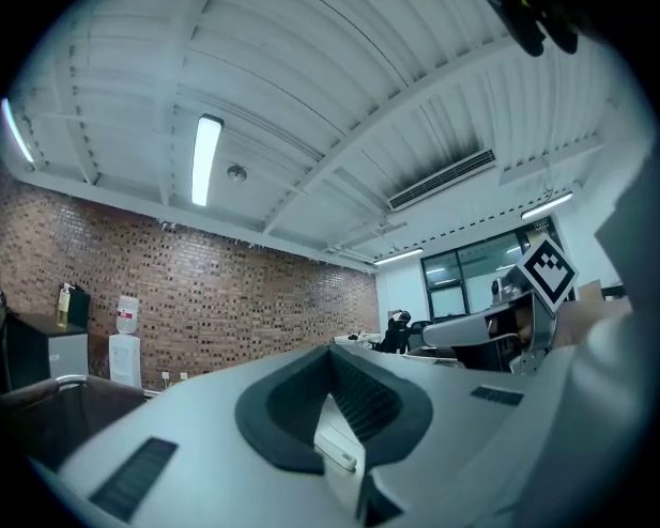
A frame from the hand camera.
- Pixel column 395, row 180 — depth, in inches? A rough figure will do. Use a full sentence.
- In this image, the depth of pixel column 395, row 180 is roughly 94 in.
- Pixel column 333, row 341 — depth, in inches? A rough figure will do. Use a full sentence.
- In this image, the depth of pixel column 333, row 341 is roughly 156 in.
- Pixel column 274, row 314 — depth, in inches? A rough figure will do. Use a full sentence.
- In this image, the depth of pixel column 274, row 314 is roughly 124 in.
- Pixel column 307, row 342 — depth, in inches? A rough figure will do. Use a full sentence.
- In this image, the depth of pixel column 307, row 342 is roughly 137 in.
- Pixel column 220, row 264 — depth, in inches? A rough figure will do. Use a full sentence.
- In this image, the depth of pixel column 220, row 264 is roughly 105 in.
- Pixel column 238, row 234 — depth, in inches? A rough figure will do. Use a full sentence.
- In this image, the depth of pixel column 238, row 234 is roughly 119 in.
